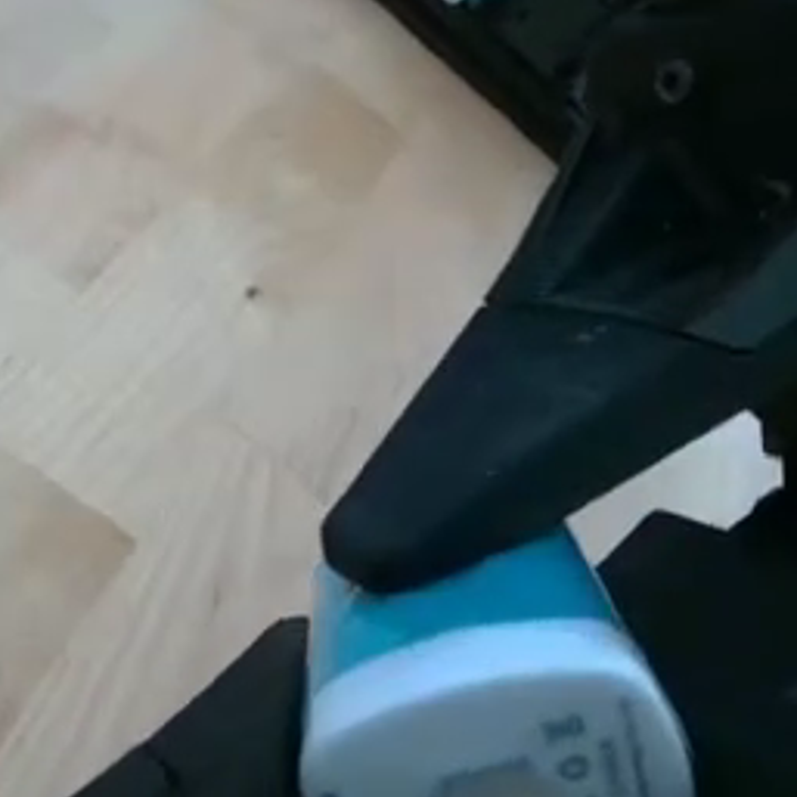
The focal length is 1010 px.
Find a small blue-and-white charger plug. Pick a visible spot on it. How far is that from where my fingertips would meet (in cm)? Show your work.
Where the fingertips would meet: at (464, 654), depth ~ 11.0 cm
Small blue-and-white charger plug: at (494, 748), depth ~ 7.5 cm
Forward = object depth - fingertip depth = 7.5 - 11.0 = -3.5 cm
Right of the fingertips ~ -0.1 cm
Down from the fingertips ~ 0.1 cm
Straight-line distance = sqrt(forward**2 + right**2 + down**2) = sqrt((-3.5)**2 + (-0.1)**2 + 0.1**2) = 3.5 cm
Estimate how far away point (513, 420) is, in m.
0.093
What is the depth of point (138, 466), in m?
0.240
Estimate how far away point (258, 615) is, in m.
0.239
